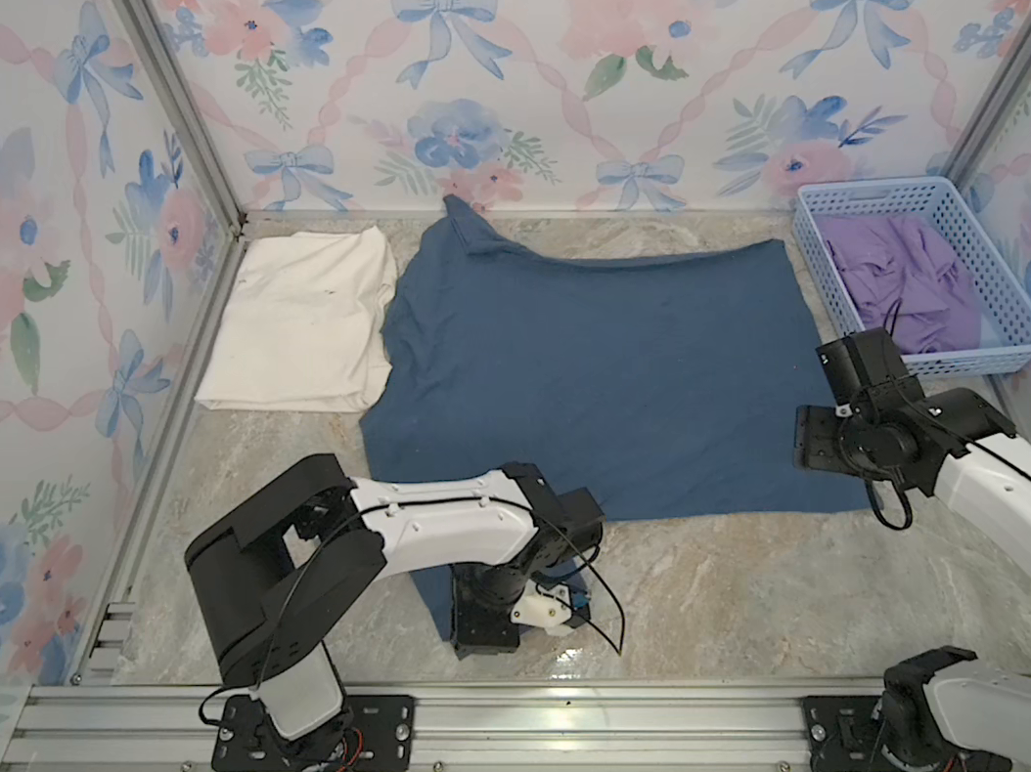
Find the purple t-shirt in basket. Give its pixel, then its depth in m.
(892, 268), 1.131 m
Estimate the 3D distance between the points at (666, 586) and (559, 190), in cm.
64.9
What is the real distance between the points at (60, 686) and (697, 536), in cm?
75.9
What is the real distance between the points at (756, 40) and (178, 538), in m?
0.998
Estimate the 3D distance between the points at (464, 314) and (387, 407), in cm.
19.3
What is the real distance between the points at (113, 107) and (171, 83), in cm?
12.0
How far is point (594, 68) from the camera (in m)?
1.059
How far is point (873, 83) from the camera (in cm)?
106.7
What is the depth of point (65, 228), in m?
0.849
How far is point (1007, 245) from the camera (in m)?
1.079
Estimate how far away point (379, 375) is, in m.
1.024
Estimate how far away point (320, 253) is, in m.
1.155
